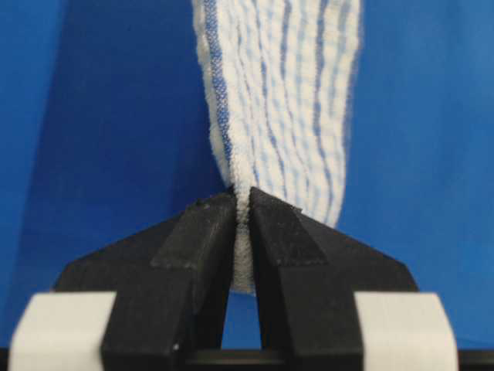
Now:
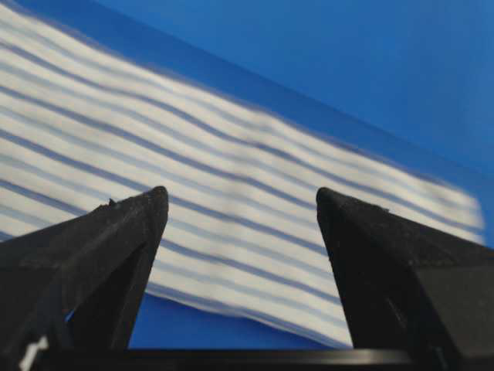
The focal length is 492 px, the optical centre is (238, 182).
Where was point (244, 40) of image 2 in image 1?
out of view
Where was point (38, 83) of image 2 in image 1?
out of view
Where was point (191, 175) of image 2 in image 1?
out of view
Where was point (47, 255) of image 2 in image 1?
on the gripper
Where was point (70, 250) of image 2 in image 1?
on the gripper
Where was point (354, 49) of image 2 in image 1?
out of view
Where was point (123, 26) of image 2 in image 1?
out of view
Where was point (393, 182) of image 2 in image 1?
out of view
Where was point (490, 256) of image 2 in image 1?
on the gripper
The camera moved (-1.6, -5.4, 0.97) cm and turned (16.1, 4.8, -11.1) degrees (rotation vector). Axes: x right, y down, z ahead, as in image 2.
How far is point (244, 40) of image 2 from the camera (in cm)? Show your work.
Match in image 1: out of view, so can't triangulate
Estimated depth ≈ 36.3 cm
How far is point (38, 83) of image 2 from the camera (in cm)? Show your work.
Match in image 1: out of view, so can't triangulate
Estimated depth ≈ 30.3 cm
